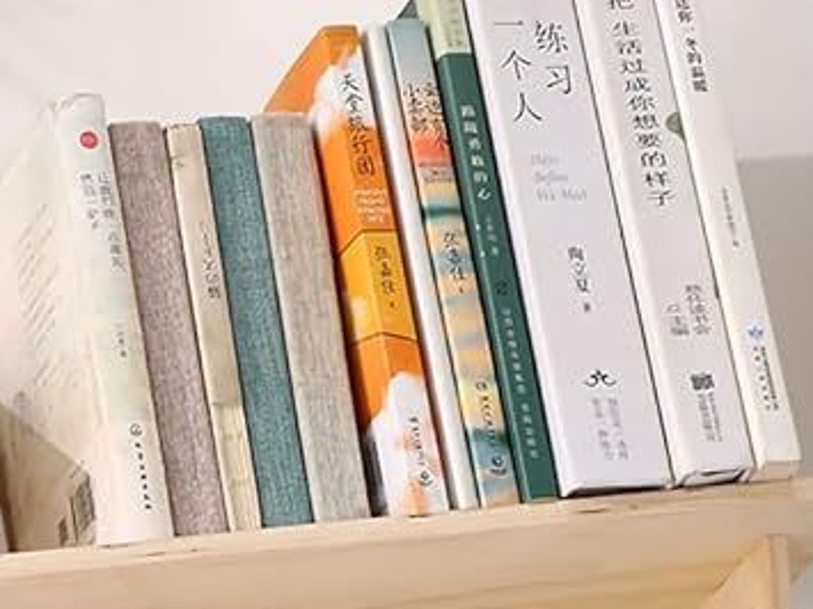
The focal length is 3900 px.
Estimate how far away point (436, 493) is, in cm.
146.8
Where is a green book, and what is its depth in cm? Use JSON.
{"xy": [488, 227], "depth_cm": 149.4}
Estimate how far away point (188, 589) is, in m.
1.450
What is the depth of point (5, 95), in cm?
182.2
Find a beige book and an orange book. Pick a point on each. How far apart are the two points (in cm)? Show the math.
Beige book: pixel (214, 323), depth ≈ 147.7 cm
Orange book: pixel (367, 275), depth ≈ 148.7 cm
Offset in the image plane ≈ 6.1 cm
Depth offset = 148.7 - 147.7 = 1.0 cm
Distance = √(offset in the image plane² + depth offset²) = √(6.1² + 1.0²) = 6.2 cm
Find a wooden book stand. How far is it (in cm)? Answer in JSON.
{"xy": [198, 587], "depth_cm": 145.0}
